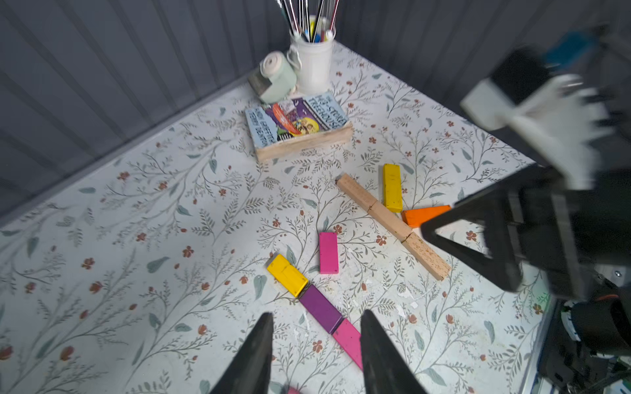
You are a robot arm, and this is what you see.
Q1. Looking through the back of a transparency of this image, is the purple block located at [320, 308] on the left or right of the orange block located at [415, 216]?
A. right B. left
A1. A.

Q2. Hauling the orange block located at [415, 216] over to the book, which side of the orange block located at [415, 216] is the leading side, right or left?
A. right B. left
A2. B.

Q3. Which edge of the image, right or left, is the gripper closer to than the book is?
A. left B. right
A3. B.

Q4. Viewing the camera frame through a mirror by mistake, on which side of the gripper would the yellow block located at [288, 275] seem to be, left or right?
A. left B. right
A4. B.

